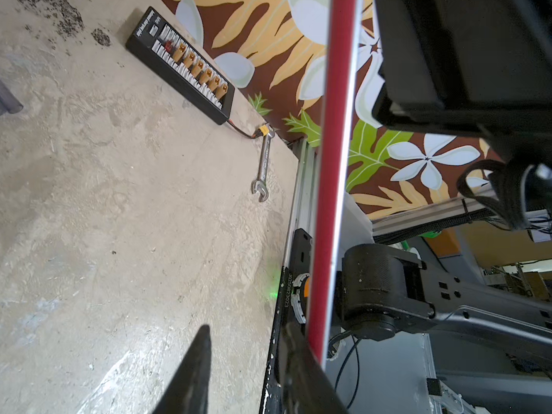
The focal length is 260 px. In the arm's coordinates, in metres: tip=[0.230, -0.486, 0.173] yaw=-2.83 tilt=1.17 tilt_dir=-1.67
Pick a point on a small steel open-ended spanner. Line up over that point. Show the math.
Small steel open-ended spanner: pixel (258, 187)
Spot straight below the gripper: (105, 349)
Gap right in the picture ≈ 0.161 m
Gap up in the picture ≈ 0.199 m
Picture right, in the arm's axes = (cos(yaw), sin(yaw)) = (cos(-2.83), sin(-2.83)) = (-0.952, -0.307)
Picture up, in the arm's axes = (-sin(yaw), cos(yaw)) = (0.307, -0.952)
Move = gap right × picture right + gap up × picture up = 0.161 × (-0.952, -0.307) + 0.199 × (0.307, -0.952) = (-0.092, -0.239) m
New position = tip + move = (0.230, -0.486) + (-0.092, -0.239) = (0.138, -0.725) m
Distance to move = √((-0.092)² + (-0.239)²) = 0.256 m
Lined up already (within 0.02 m)? 0.256 ≥ 0.02, so no
